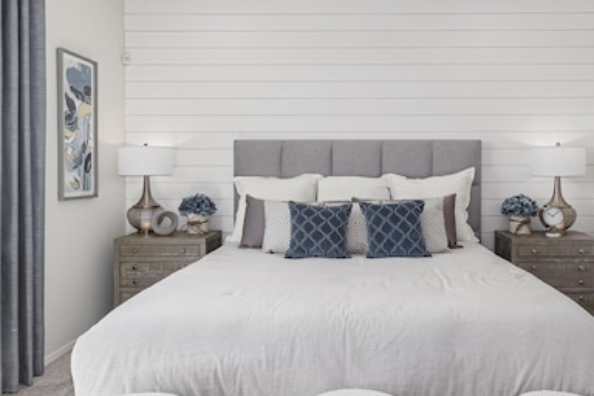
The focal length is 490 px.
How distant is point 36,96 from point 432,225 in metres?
2.42

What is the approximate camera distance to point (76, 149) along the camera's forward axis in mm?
3544

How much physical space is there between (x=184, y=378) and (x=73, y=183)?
2.12 m

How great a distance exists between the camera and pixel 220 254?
10.3 ft

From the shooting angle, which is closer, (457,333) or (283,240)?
(457,333)

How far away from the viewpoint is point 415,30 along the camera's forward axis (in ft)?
12.7

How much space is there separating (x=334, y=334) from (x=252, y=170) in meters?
2.34

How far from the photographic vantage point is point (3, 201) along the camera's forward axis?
2.75m

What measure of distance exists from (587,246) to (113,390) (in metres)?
3.10

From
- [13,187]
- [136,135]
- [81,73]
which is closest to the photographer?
[13,187]

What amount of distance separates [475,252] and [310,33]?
2.22m

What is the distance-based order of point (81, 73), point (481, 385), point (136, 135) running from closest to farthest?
point (481, 385) < point (81, 73) < point (136, 135)

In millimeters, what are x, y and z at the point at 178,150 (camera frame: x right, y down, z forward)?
(-959, -399, 4199)

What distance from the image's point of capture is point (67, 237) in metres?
3.49

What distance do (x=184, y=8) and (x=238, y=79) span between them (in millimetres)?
733

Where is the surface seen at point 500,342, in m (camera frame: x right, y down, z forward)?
(0.74, 0.53, 1.73)

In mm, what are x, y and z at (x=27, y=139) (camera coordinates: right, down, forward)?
(-1421, -317, 2806)

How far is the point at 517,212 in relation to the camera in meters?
3.56

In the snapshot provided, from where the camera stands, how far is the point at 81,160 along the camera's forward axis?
11.8 feet

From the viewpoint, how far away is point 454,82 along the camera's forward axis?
3.86m

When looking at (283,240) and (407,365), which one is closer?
(407,365)

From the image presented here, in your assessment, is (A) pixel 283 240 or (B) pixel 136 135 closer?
(A) pixel 283 240

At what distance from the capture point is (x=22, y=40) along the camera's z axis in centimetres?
277
